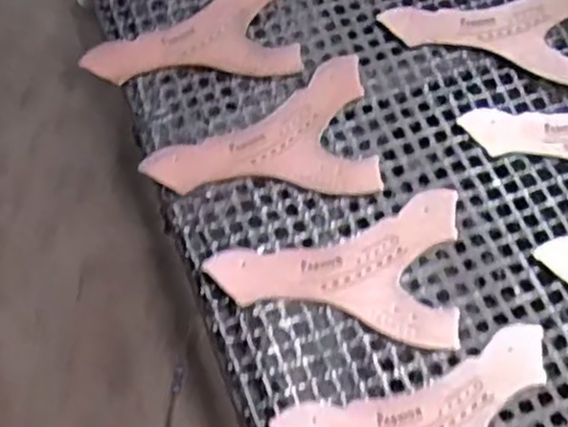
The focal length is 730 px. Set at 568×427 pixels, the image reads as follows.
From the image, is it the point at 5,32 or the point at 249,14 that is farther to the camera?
the point at 5,32

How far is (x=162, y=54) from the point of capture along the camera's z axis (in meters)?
0.70

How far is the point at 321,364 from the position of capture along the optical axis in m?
0.57

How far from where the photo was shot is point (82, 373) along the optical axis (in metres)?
1.31

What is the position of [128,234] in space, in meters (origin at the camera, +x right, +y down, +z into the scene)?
(-0.300, 0.041, 1.420)

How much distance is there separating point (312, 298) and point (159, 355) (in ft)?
2.58

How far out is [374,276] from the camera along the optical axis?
607 millimetres

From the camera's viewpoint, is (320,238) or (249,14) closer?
(320,238)

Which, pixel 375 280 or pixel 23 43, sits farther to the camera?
pixel 23 43

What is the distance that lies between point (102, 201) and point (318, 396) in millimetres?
983

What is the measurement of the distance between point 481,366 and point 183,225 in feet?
0.89

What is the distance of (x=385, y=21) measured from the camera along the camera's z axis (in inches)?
28.27

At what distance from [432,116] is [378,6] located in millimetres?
139

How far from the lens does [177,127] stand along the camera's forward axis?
670mm

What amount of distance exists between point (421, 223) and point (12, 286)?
990 millimetres

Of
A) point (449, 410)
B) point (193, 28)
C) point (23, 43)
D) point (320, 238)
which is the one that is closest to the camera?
point (449, 410)

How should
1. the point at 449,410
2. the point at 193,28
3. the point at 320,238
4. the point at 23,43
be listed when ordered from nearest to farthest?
1. the point at 449,410
2. the point at 320,238
3. the point at 193,28
4. the point at 23,43

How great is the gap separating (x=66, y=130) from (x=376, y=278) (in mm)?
1070

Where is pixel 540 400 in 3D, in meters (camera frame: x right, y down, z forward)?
(0.197, 0.144, 0.562)

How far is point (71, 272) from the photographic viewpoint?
4.574ft

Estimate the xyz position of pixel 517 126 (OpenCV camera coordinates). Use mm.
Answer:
(213, -79, 664)

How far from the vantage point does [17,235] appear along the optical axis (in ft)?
4.68

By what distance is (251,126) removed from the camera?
0.67 meters
